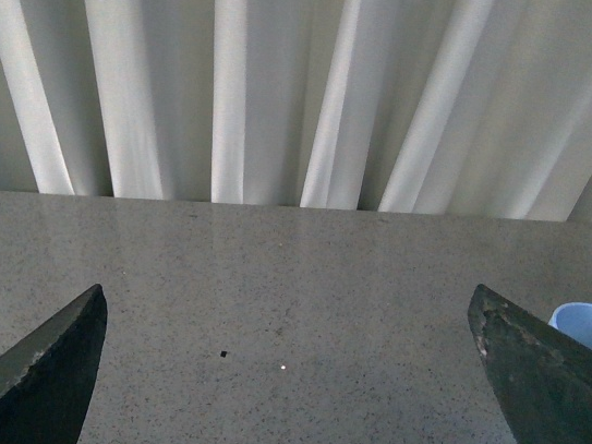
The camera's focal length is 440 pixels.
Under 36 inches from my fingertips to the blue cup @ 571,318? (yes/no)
yes
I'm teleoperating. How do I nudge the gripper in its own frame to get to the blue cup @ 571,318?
right 10.3 inches, down 7.3 inches, forward 7.2 inches
